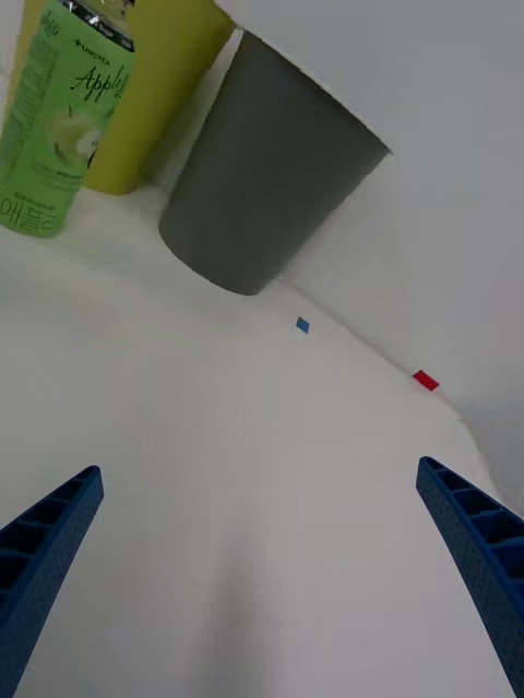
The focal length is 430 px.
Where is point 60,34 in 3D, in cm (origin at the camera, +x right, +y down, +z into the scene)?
(-12.9, -20.4, 27.4)

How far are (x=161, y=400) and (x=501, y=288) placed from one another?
0.544m

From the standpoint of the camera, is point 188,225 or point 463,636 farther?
point 188,225

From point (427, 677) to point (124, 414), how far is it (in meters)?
0.250

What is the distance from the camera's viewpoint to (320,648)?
233 mm

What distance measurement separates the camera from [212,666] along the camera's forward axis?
0.634 ft

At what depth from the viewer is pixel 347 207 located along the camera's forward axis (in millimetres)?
605

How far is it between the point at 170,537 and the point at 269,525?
7.3cm

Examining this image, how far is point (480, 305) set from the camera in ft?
2.092

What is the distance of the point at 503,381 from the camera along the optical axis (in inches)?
27.04

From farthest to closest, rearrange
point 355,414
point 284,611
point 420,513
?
1. point 355,414
2. point 420,513
3. point 284,611

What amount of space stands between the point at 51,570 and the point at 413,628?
0.272 m

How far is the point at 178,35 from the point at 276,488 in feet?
1.391

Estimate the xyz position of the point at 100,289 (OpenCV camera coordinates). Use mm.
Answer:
(-134, -51, 359)

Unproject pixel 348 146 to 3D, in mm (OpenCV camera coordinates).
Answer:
(86, -198, 413)

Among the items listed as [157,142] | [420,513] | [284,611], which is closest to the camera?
[284,611]

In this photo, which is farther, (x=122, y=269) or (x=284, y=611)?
(x=122, y=269)

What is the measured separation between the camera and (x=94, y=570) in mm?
193

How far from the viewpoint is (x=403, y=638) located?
27.4 centimetres

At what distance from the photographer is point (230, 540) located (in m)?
0.251

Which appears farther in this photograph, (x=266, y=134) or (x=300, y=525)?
(x=266, y=134)

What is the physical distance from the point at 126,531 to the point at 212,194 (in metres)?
0.352

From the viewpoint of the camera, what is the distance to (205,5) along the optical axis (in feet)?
1.304
